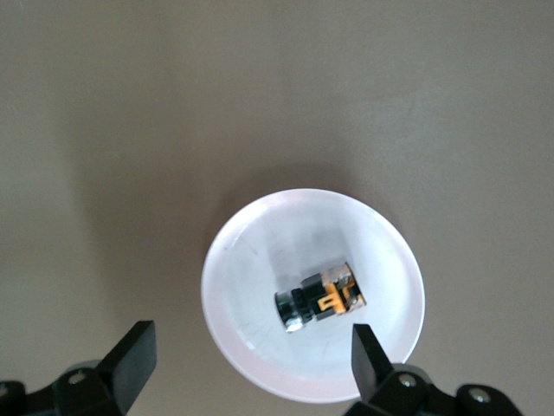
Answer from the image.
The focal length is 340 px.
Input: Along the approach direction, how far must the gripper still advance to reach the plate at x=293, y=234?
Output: 12.9cm
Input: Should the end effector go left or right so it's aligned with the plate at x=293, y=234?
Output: right
